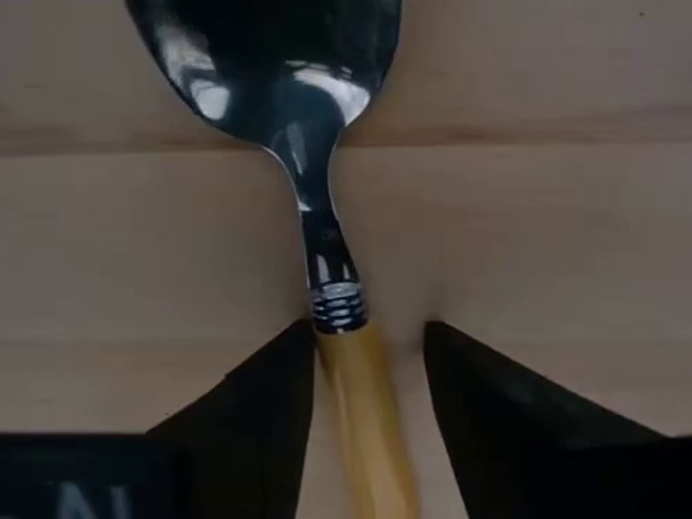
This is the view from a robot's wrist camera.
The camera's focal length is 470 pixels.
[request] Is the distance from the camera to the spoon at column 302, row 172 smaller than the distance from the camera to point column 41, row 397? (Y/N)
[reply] Y
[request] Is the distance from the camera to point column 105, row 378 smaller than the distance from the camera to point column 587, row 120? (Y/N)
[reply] N
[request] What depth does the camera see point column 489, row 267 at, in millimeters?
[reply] around 105 millimetres
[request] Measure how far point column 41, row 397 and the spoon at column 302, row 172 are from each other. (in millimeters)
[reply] around 102 millimetres
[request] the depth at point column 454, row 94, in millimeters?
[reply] around 85 millimetres
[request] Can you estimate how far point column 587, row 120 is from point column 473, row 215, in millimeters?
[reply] around 27 millimetres
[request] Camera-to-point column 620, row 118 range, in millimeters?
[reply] around 89 millimetres
